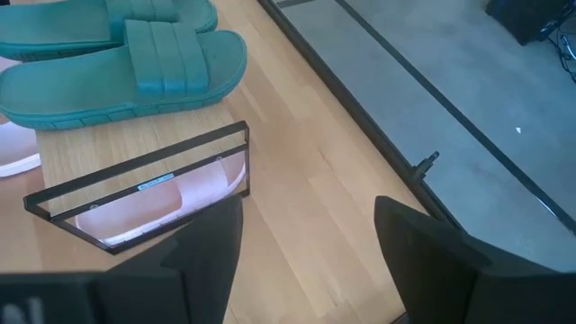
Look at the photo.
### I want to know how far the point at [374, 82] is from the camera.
180.0 centimetres

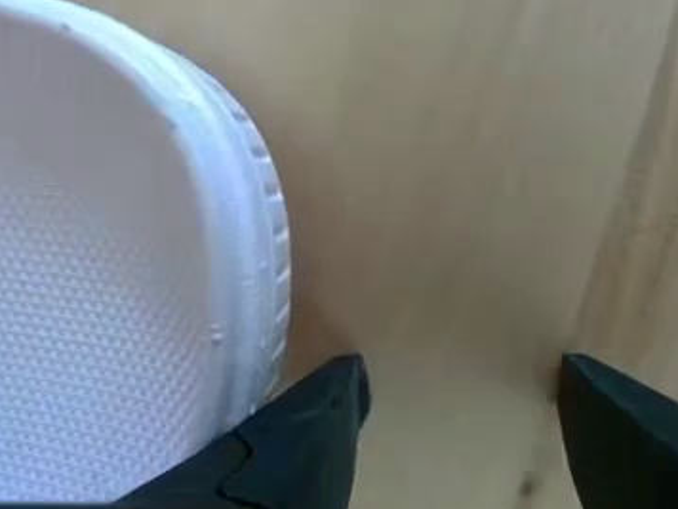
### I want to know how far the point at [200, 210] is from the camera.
9.3 centimetres

